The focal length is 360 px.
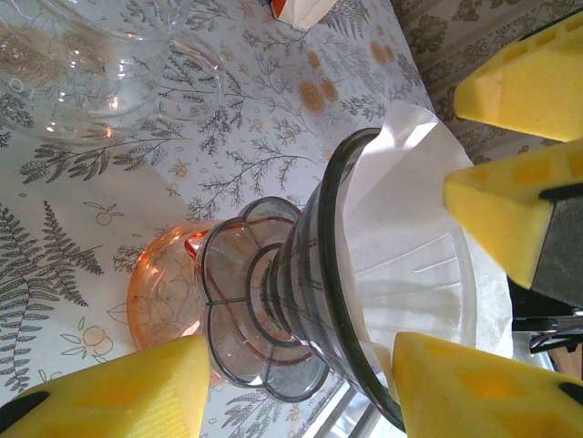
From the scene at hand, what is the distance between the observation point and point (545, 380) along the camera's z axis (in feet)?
0.211

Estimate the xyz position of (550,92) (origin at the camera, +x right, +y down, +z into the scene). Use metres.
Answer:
(0.112, -0.055, 0.153)

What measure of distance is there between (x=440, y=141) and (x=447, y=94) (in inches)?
24.55

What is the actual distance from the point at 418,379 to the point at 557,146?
0.079 meters

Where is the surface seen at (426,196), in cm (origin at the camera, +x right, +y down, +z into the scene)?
(5.5, -1.0, 14.7)

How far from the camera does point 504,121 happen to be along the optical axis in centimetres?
16.9

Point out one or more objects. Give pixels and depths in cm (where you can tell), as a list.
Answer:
- white coffee filter [410,228]: 15.6 cm
- orange glass cup [164,292]

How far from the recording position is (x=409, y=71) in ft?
1.975

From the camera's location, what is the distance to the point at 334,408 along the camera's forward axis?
302 mm

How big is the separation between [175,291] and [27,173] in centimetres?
10.5

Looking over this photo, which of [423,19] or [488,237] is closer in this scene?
[488,237]

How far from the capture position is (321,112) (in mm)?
392

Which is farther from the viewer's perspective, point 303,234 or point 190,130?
point 190,130

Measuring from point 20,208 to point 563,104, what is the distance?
0.876 feet

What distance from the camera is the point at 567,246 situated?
95 millimetres

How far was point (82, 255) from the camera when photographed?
0.651ft

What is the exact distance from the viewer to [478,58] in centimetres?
62.2

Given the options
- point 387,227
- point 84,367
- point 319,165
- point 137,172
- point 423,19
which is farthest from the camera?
point 423,19
